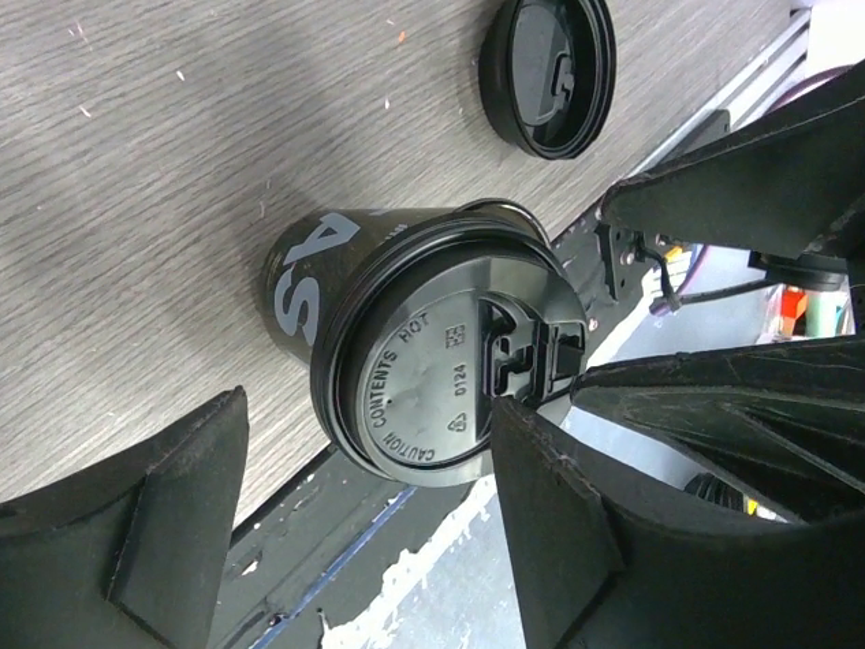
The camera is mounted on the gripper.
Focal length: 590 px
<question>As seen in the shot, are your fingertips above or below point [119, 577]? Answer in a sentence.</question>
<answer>In the shot, the fingertips are above point [119, 577].</answer>
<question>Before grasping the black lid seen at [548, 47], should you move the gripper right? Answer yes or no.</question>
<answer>yes</answer>
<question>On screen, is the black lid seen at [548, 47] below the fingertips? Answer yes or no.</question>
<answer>No.</answer>
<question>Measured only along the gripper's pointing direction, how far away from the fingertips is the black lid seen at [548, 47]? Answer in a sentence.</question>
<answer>The approach depth from the fingertips to the black lid seen at [548, 47] is about 8.9 in.</answer>
